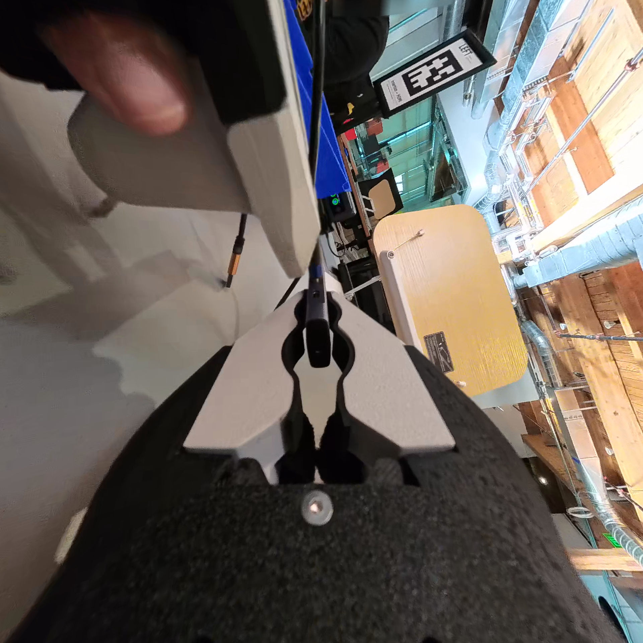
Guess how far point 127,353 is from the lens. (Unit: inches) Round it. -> 5 in
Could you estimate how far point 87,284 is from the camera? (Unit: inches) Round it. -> 5 in
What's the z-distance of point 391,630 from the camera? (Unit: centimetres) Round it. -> 4 cm
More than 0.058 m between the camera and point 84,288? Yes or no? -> yes
